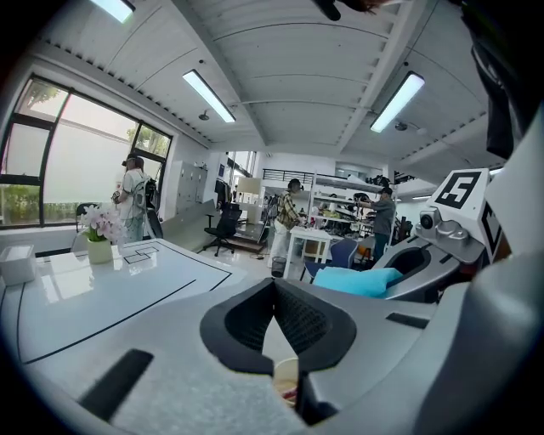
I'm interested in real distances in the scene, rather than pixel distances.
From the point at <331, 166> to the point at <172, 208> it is 540 cm.
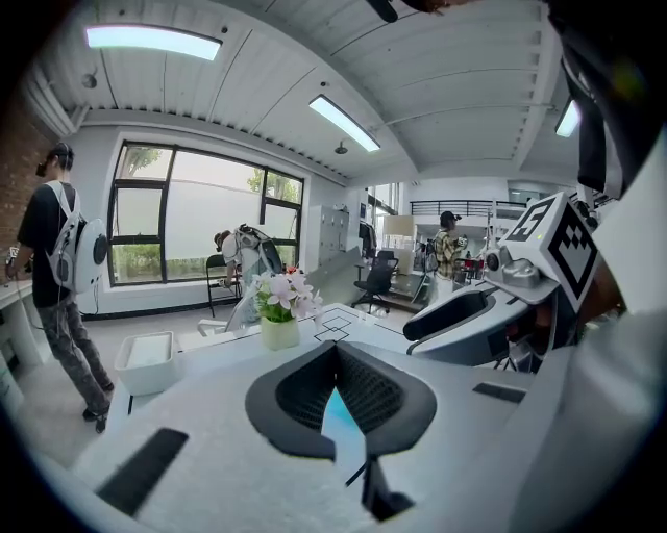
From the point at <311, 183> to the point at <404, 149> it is 202 cm.
